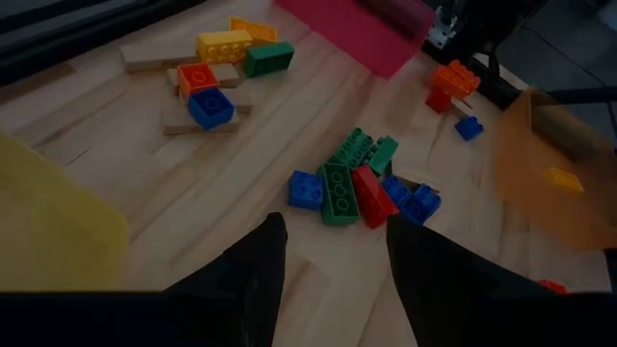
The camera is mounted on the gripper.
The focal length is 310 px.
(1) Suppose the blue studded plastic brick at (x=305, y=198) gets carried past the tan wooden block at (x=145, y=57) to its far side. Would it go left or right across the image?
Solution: Left.
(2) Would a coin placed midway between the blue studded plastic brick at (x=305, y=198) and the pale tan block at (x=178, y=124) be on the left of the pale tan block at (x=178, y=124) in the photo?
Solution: No.
